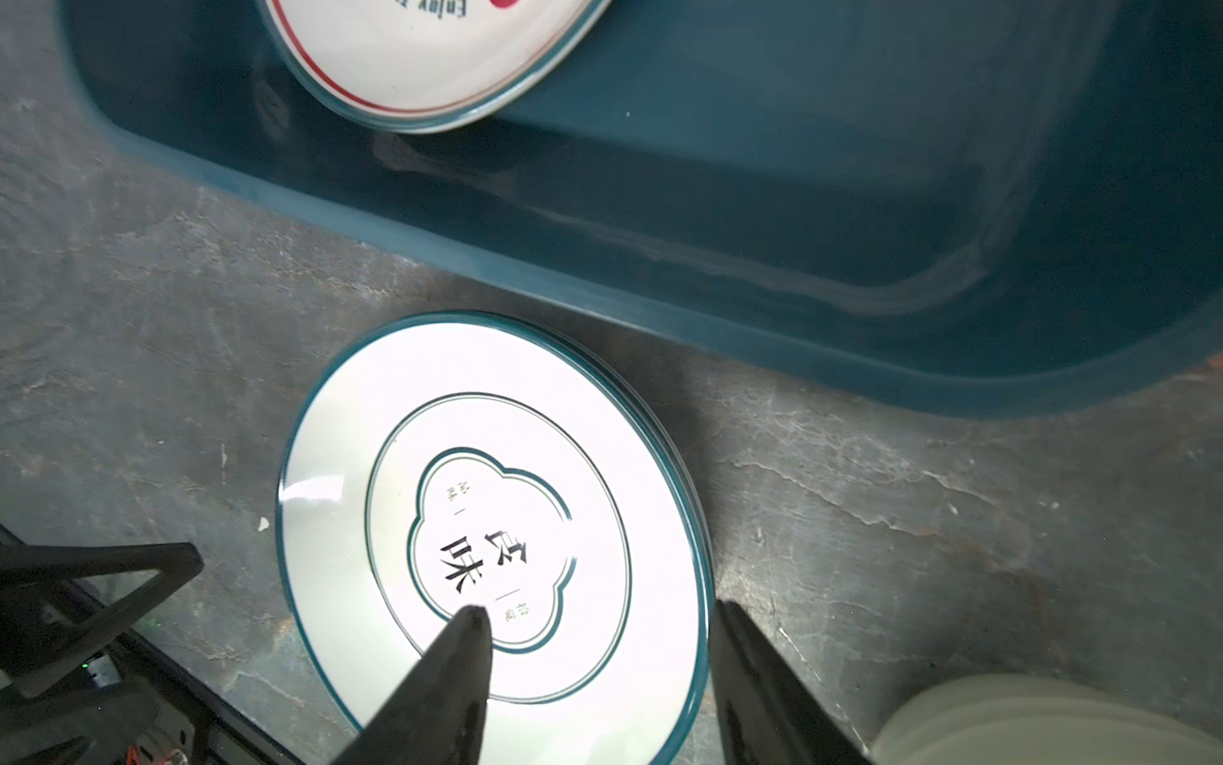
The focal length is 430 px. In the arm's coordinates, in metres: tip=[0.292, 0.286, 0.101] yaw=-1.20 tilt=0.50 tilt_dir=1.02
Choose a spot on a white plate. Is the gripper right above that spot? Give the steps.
White plate: at (481, 476)
Where the gripper would land: (647, 514)
Error right in the image ≈ -0.080 m
Error up in the image ≈ 0.001 m
Image right, in the arm's axes = (cos(yaw), sin(yaw)) = (cos(-1.20), sin(-1.20)) = (0.362, -0.932)
Image up, in the arm's axes = (-sin(yaw), cos(yaw)) = (0.932, 0.362)
Move = error right · image right + error up · image up = -0.080 · (0.362, -0.932) + 0.001 · (0.932, 0.362) = (-0.028, 0.075) m
New position = tip + move = (0.292, 0.286) + (-0.028, 0.075) = (0.264, 0.361) m
Length of the move = √((-0.028)² + 0.075²) = 0.080 m
Lined up (within 0.02 m)? 0.080 ≥ 0.02, so no
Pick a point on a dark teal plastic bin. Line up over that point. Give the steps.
Dark teal plastic bin: at (898, 200)
Where the gripper would land: (647, 514)
Error right in the image ≈ 0.080 m
Error up in the image ≈ 0.101 m
Image right, in the arm's axes = (cos(yaw), sin(yaw)) = (cos(-1.20), sin(-1.20)) = (0.362, -0.932)
Image up, in the arm's axes = (-sin(yaw), cos(yaw)) = (0.932, 0.362)
Move = error right · image right + error up · image up = 0.080 · (0.362, -0.932) + 0.101 · (0.932, 0.362) = (0.123, -0.038) m
New position = tip + move = (0.292, 0.286) + (0.123, -0.038) = (0.415, 0.248) m
Length of the move = √(0.123² + (-0.038)²) = 0.129 m
Lined up before moving (within 0.02 m)? 0.129 ≥ 0.02, so no
